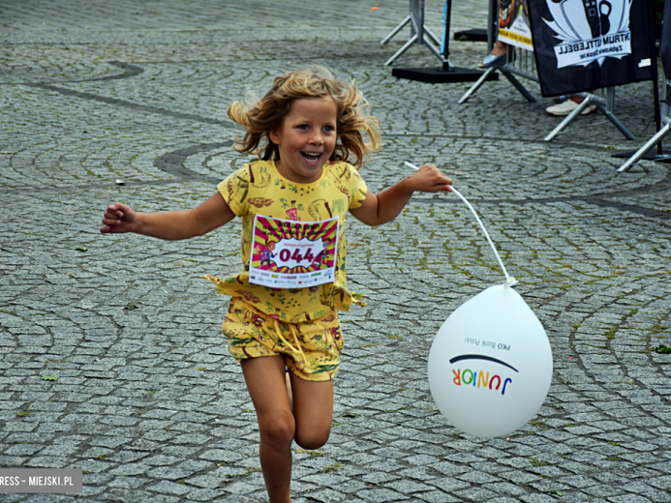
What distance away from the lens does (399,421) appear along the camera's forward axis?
25.4 ft

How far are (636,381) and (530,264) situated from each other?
3418 mm

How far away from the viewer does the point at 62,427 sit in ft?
24.3

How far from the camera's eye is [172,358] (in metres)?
8.90

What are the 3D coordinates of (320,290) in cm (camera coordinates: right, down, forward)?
(-6, 14, 624)

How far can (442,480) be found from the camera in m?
6.75

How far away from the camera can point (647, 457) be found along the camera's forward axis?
23.4 ft

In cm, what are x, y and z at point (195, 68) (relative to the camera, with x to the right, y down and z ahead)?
(-221, -289, 2672)

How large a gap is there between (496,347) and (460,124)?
49.8ft

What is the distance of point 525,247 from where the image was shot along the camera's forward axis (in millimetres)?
12547

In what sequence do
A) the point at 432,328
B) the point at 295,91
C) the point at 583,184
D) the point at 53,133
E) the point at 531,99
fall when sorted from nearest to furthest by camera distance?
the point at 295,91
the point at 432,328
the point at 583,184
the point at 53,133
the point at 531,99

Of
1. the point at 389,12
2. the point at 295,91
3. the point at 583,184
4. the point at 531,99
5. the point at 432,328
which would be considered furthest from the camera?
the point at 389,12

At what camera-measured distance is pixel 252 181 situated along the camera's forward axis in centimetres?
602

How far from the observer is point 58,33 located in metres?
32.7

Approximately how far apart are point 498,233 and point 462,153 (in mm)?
4958

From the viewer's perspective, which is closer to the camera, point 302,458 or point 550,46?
point 302,458

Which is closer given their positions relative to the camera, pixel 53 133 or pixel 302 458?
pixel 302 458

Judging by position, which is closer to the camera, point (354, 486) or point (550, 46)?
point (354, 486)

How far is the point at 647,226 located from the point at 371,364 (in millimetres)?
5252

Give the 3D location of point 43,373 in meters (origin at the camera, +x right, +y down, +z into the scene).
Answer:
(-1.45, 0.61, 8.41)

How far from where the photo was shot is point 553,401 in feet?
26.6

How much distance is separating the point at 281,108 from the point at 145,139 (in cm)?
1269

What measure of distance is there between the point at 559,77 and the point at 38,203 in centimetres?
653
